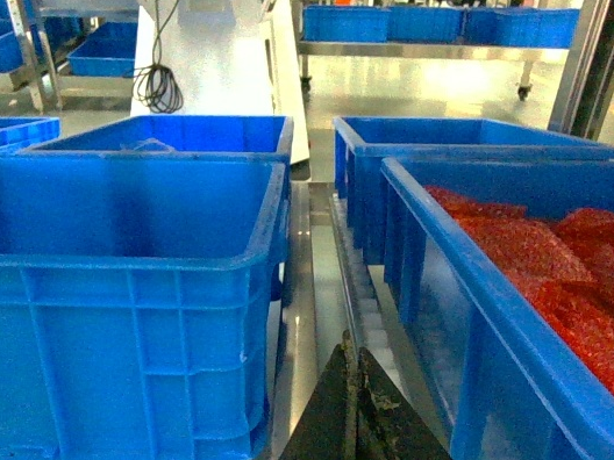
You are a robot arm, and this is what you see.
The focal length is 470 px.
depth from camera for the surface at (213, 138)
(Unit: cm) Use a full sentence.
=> The camera is separated from the surface at (213, 138) by 101.5 centimeters.
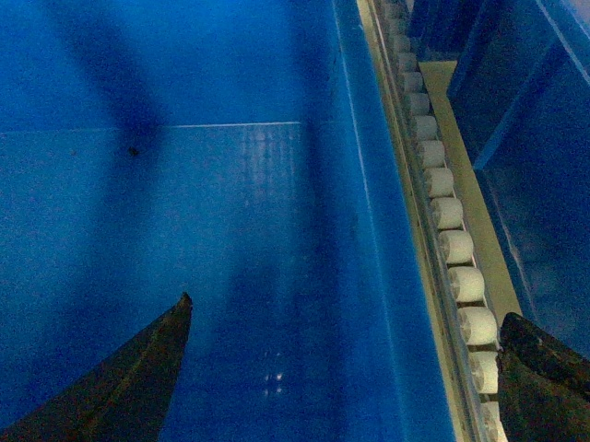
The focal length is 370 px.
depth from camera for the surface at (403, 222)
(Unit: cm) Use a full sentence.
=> The camera is separated from the surface at (403, 222) by 13.1 centimeters.
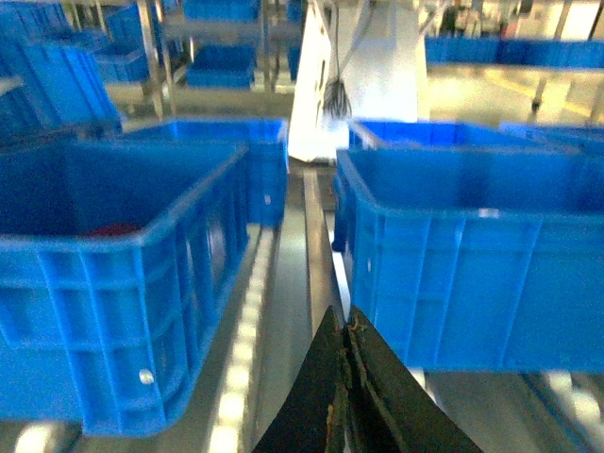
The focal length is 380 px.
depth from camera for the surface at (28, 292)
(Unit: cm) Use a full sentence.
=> The camera is separated from the surface at (28, 292) by 23.9 centimeters.
